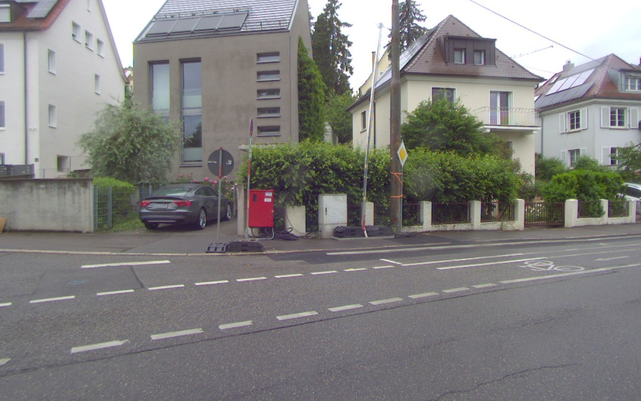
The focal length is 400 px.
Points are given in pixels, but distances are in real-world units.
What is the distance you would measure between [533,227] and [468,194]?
332 cm

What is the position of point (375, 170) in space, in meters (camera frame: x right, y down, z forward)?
(1.74, -0.91, 12.74)

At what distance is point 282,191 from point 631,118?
1352 inches

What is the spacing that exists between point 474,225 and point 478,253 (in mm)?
5894

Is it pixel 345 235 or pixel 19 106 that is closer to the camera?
pixel 345 235

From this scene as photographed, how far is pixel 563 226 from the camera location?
54.7 ft

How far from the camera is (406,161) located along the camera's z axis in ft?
44.3

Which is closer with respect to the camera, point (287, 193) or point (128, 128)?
point (287, 193)

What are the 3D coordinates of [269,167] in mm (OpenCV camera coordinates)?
(-1466, -907, 11251)

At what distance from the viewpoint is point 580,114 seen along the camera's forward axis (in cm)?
3291

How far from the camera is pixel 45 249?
8058mm

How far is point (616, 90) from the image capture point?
32745 millimetres

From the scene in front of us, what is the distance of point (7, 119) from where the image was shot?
2090 cm

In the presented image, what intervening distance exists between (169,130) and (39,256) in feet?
30.0

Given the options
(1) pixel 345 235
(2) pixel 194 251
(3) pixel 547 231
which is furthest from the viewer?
(3) pixel 547 231

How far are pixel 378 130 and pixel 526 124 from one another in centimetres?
899

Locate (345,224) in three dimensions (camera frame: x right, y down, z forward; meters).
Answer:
(0.70, 0.65, 11.35)

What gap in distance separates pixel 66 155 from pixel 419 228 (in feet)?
70.6

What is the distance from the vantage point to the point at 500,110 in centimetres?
2441

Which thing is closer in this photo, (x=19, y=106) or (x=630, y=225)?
(x=630, y=225)

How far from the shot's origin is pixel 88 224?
11279 millimetres

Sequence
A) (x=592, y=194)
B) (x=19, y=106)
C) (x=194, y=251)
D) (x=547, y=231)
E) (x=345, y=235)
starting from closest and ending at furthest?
(x=194, y=251)
(x=345, y=235)
(x=547, y=231)
(x=592, y=194)
(x=19, y=106)

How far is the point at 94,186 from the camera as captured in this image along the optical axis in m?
12.0
